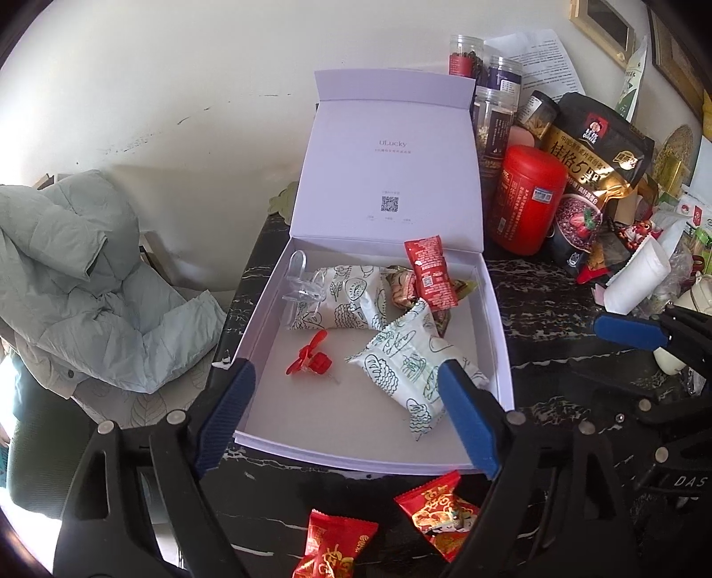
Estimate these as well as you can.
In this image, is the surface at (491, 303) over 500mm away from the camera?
no
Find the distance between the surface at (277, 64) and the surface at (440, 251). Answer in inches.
about 17.2in
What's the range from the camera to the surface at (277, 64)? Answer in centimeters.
about 36.1cm
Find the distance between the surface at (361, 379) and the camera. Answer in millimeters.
about 246mm
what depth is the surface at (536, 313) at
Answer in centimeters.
about 29.0cm
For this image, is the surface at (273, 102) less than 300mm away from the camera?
no
